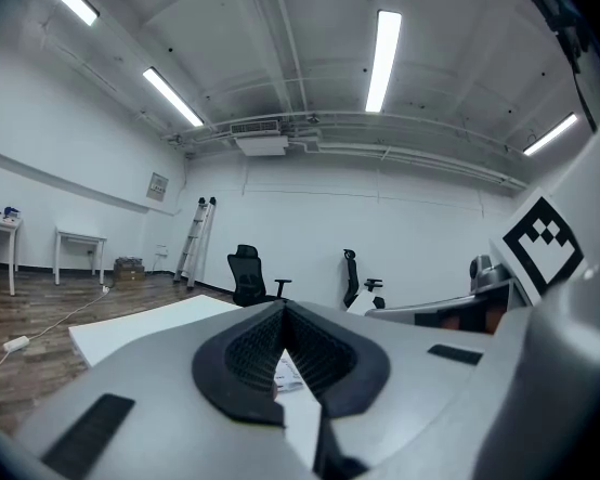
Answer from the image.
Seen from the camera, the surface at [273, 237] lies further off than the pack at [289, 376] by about 2.5 metres.
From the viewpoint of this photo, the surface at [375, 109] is 1.5 metres away.
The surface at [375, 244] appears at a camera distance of 2.6 metres.
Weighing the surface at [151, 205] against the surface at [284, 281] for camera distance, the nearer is the surface at [284, 281].
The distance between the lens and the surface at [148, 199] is 2.4 metres.
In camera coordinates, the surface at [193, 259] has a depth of 2.7 metres.
